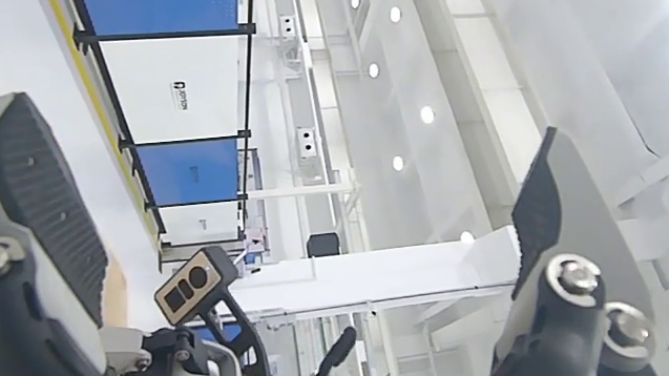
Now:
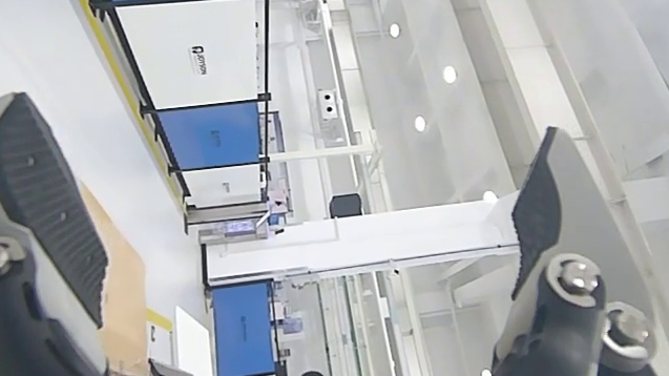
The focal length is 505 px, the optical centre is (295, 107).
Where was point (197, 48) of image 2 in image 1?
[179, 84]
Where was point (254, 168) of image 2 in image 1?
[232, 205]
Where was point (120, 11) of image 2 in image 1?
[103, 45]
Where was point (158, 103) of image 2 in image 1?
[136, 138]
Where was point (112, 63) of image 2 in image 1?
[93, 96]
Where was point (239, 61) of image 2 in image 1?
[220, 97]
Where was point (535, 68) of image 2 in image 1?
[509, 110]
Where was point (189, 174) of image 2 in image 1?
[166, 211]
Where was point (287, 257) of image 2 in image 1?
[262, 298]
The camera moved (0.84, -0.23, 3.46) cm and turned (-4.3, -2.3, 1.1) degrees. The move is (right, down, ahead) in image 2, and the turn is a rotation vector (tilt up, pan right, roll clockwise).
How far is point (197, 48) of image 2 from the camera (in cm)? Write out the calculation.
Same point in image 1: (179, 84)
Lens distortion: small
With the camera's turn undone = (179, 84) rotated by (4.3, 2.3, -1.1) degrees = (199, 48)
Shift in x = 199 - 197 = 2 px, too small to triangulate
Depth ~ 369.7 cm
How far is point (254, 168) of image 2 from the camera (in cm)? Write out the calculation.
Same point in image 1: (232, 205)
Lens distortion: small
With the camera's turn undone = (232, 205) rotated by (4.3, 2.3, -1.1) degrees = (255, 167)
Shift in x = 255 - 254 = 1 px, too small to triangulate
Depth ~ 544.9 cm
